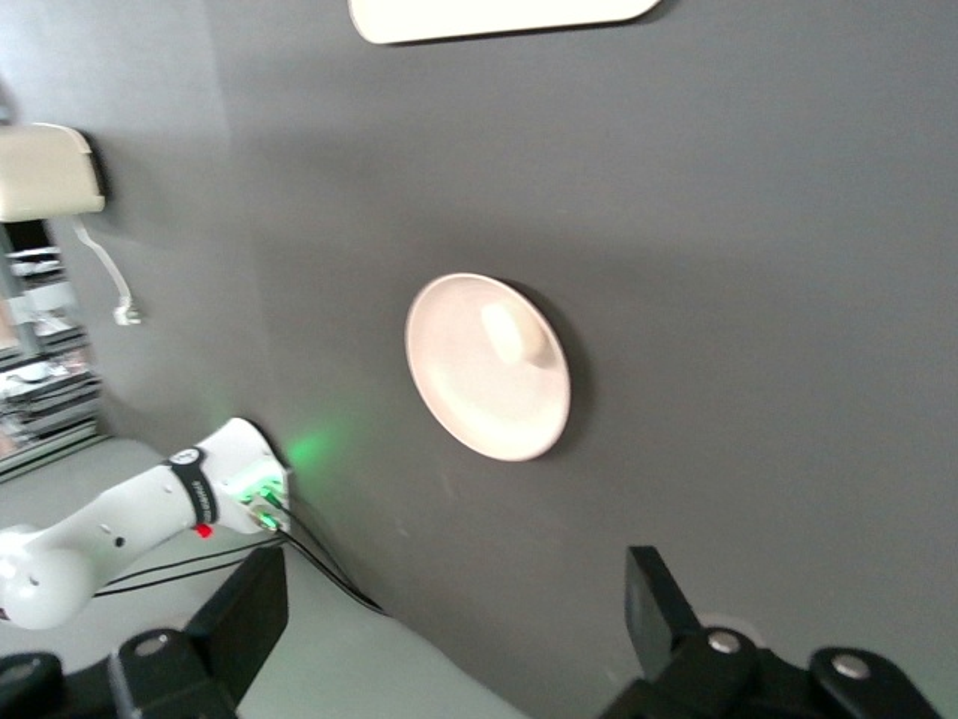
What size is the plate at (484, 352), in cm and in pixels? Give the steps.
True size ~ 20.2 cm
Edges: (417, 295), (559, 437)
Apparent size = sqrt((559 - 417)**2 + (437 - 295)**2) = 201 px
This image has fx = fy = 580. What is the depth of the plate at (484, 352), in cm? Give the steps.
Distance = focal length * true size / apparent size = 580 * 20.2 / 201 = 58.3 cm
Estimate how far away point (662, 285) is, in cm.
46.0
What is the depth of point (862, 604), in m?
0.454
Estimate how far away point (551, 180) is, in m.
0.485
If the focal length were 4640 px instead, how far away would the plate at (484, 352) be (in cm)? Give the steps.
Distance = focal length * true size / apparent size = 4640 * 20.2 / 201 = 466.3 cm
